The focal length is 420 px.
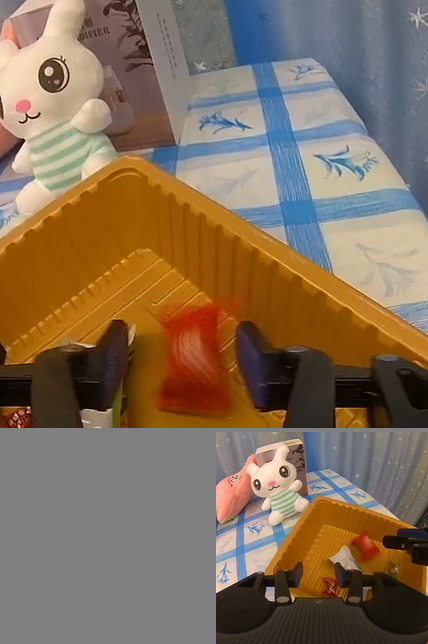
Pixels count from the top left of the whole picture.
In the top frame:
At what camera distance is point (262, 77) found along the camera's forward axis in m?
0.535

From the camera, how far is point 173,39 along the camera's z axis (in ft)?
1.504

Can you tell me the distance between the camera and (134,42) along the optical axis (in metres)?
0.367

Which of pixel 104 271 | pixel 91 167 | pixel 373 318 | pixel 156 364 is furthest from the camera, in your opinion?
pixel 91 167

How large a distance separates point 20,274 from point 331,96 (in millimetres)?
379

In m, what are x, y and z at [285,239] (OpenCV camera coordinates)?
(0.053, 0.019, 0.312)

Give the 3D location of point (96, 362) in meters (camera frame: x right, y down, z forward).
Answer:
(-0.026, 0.034, 0.089)

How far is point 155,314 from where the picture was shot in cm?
28.0

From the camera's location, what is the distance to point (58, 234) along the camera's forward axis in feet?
0.937

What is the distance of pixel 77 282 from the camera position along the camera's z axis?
11.89 inches

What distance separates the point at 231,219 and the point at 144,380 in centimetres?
11.2

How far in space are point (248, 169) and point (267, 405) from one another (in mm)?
305

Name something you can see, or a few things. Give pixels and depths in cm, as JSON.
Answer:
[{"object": "tablecloth", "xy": [323, 177], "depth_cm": 35.9}]

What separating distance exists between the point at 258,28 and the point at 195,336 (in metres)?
0.481

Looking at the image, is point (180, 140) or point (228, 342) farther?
point (180, 140)

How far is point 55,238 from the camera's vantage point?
285 mm

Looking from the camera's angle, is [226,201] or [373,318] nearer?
[373,318]

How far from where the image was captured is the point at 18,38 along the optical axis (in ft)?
1.213
